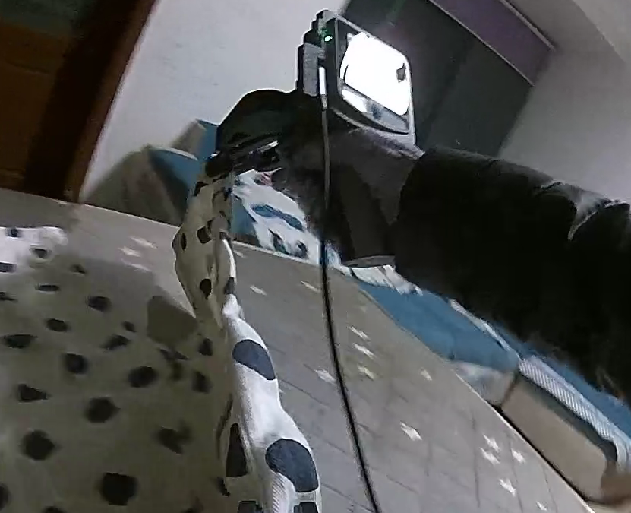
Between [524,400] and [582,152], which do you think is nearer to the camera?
[524,400]

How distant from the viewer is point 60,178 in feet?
7.590

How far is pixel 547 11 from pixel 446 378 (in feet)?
12.031

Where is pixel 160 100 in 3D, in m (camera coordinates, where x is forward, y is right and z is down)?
(2.285, -0.637, -0.683)

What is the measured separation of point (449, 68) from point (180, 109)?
2.093 metres

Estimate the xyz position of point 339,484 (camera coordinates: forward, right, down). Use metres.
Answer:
(0.366, 0.018, 0.155)

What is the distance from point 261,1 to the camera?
2.293 m

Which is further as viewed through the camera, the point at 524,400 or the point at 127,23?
the point at 524,400

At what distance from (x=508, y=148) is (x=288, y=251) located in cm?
254.0

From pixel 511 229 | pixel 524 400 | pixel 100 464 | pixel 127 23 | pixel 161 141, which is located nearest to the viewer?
pixel 100 464

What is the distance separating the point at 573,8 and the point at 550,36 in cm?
57.2

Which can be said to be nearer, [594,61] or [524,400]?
[524,400]

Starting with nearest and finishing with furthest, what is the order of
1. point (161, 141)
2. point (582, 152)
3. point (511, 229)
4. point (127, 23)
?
point (511, 229) → point (127, 23) → point (161, 141) → point (582, 152)

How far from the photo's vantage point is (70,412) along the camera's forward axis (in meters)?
0.293

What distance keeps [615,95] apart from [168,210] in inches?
125.65

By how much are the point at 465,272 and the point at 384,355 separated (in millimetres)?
349

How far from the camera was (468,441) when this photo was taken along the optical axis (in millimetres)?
539

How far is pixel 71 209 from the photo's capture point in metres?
0.654

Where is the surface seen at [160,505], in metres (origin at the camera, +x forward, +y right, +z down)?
(0.254, -0.077, 0.122)

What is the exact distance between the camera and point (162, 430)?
1.007 ft

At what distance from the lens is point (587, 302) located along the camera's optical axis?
0.960 ft

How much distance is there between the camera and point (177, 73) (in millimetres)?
2269

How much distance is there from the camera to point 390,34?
11.107 feet
